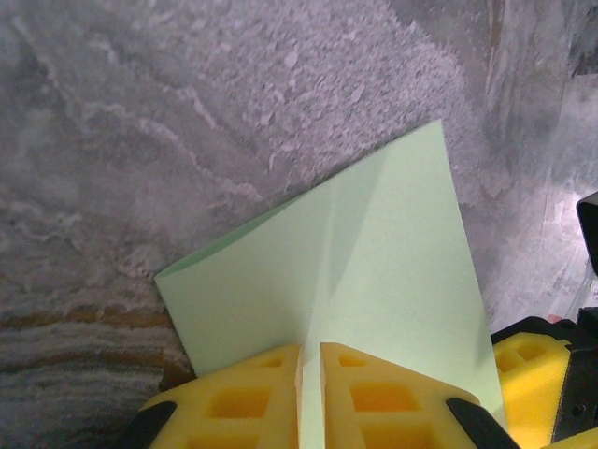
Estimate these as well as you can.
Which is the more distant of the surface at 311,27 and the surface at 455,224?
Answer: The surface at 455,224
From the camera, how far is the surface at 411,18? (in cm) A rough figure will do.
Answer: 10cm
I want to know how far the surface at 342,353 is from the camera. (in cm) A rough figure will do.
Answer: 8cm
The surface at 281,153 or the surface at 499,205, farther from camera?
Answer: The surface at 499,205
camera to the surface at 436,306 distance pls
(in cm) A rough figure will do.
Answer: 14cm
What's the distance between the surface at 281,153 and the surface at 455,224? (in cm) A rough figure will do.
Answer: 9cm
